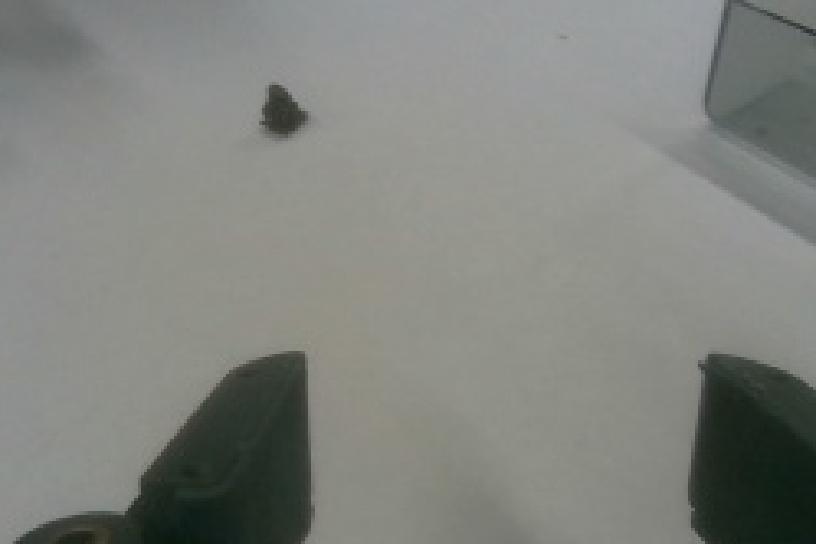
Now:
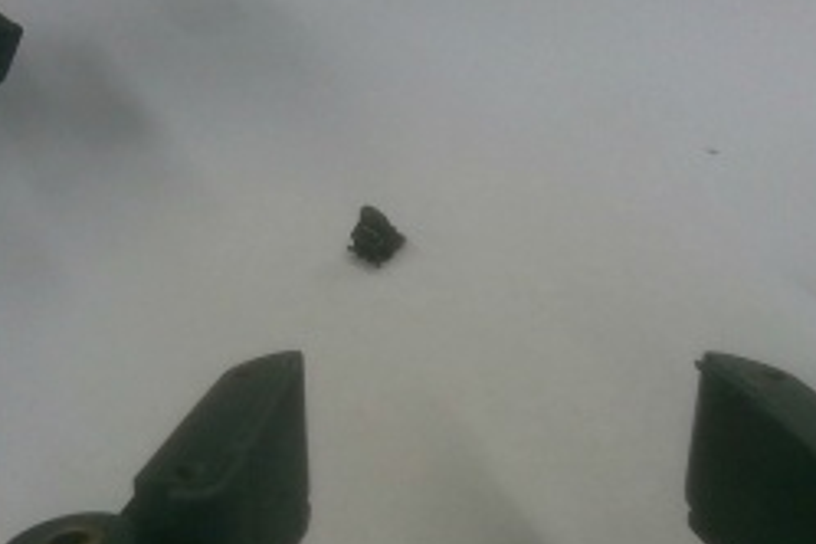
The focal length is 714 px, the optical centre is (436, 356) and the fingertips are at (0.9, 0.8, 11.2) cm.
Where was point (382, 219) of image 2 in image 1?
[287, 96]
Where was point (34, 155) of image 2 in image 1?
out of view
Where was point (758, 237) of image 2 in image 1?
[591, 94]
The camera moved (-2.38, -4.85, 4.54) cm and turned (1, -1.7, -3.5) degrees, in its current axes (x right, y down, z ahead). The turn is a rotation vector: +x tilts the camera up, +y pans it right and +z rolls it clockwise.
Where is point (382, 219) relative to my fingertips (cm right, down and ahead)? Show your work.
Match in image 1: (287, 96)
Lens distortion: small
Corrected for the turn = (287, 96) rotated by (-1, 1.7, 3.5) degrees = (325, 104)
Parallax in y = 104 − 219 = -115 px
Pixels from centre = 104 − 356 = -252 px
Depth = (focal length × move down − pixels from centre × move ahead) / parallax = (714 × (-4.85) − (-252) × 4.54) / (-115) = (-3462.9 − (-1144.08)) / (-115) = -2318.82 / (-115) = 20.2 cm
Right of the camera = (x − centre x) × depth / focal length = (382 − 436) × 20.2 / 714 = -1.5 cm
Down from the camera = (y − centre y) × depth / focal length = (219 − 356) × 20.2 / 714 = -3.9 cm
Offset = (right, down, depth) − fingertips = (-1.5, -3.9, 20.2) − (0.9, 0.8, 11.2) = (-2.4, -4.7, 9.0) cm
If I closed now, would that point be between the fingertips? no
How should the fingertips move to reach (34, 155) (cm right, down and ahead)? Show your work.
Match in image 1: out of view, so can't triangulate
Estimated depth ≈ 24.0 cm
Right of the camera = (x − centre x) × depth / focal length = (34 − 436) × 24.0 / 714 = -13.5 cm
Down from the camera = (y − centre y) × depth / focal length = (155 − 356) × 24.0 / 714 = -6.8 cm
Offset = (right, down, depth) − fingertips = (-13.5, -6.8, 24.0) − (0.9, 0.8, 11.2) = (-14.4, -7.6, 12.8) cm
If I closed now, would that point be between the fingertips? no
